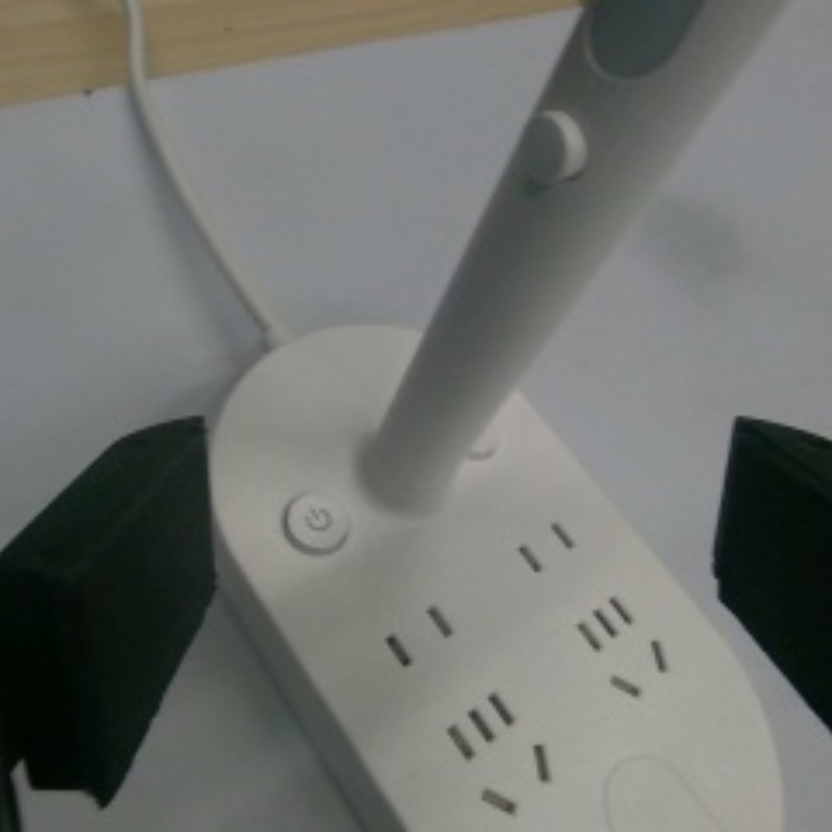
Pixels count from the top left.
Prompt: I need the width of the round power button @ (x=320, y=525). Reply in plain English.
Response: The round power button @ (x=320, y=525) is roughly 0.6 in across.

